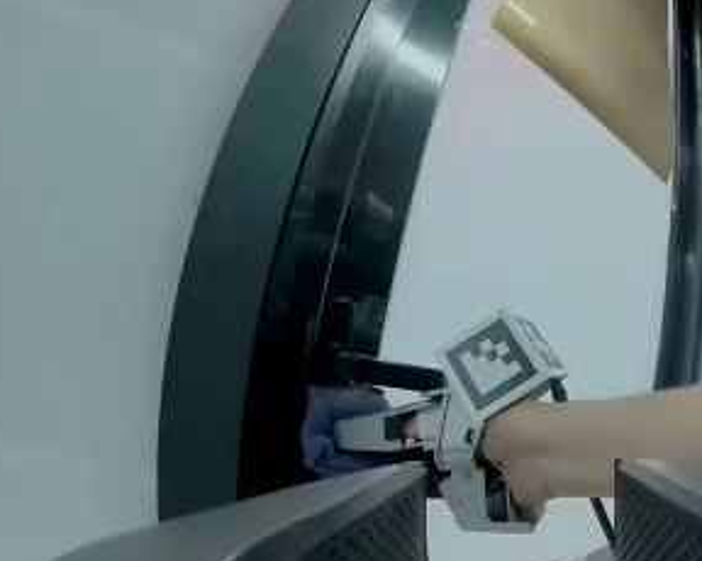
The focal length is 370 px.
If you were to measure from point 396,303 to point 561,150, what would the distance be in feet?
1.195

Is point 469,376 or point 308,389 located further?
point 308,389

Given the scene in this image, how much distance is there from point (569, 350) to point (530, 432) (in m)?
0.350

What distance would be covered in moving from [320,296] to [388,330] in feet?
0.342

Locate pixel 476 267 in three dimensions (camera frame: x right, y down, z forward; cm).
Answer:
(15.2, -1.8, 43.9)

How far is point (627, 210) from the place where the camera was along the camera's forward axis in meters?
0.556

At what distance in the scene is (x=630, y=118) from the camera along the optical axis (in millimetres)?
549

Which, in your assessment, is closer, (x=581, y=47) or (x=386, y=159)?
(x=386, y=159)

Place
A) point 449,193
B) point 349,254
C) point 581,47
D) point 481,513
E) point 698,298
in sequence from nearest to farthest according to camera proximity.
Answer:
point 481,513, point 349,254, point 449,193, point 581,47, point 698,298

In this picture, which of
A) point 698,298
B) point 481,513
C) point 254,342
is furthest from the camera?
point 698,298

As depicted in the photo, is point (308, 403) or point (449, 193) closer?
point (308, 403)

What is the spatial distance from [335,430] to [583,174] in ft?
1.745

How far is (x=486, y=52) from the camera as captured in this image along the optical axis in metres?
0.436

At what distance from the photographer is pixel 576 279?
1.655ft

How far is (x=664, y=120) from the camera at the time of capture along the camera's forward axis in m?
0.603

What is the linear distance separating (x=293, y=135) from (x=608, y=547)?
0.957 m

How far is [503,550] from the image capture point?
0.447 meters

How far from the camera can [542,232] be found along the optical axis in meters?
0.478

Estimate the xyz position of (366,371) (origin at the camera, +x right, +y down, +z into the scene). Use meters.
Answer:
(0.012, 0.081, 0.334)

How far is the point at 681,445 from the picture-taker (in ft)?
0.506

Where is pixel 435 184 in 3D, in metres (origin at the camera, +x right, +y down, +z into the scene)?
(0.092, -0.113, 0.419)

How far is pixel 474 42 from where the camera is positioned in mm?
429

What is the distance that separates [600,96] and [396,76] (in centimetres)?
43.1
